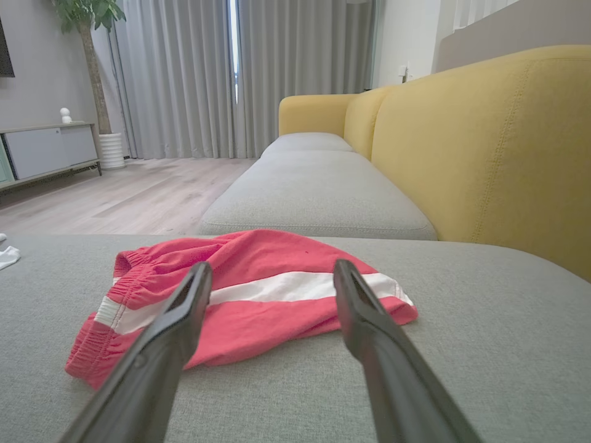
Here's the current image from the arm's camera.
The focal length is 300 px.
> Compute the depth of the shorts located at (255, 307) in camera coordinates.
10.5in
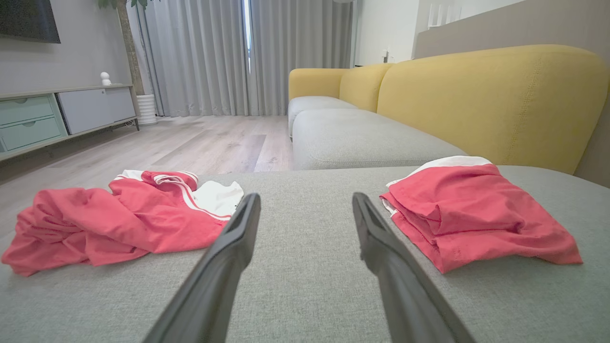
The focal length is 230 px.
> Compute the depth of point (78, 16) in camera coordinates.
83.0in
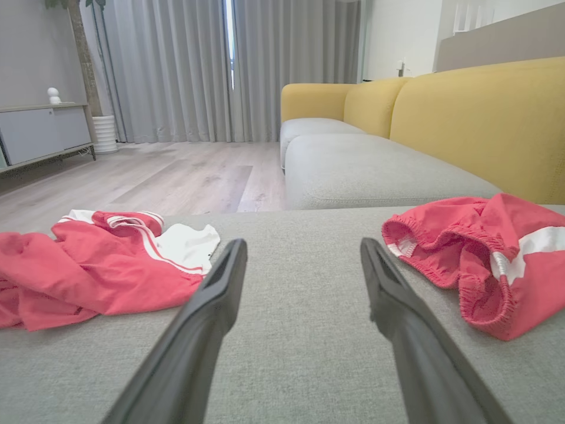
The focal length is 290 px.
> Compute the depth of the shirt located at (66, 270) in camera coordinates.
10.1in
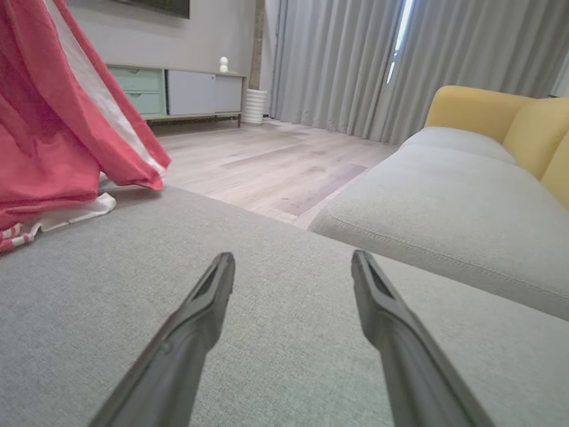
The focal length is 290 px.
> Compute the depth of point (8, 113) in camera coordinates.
11.9in
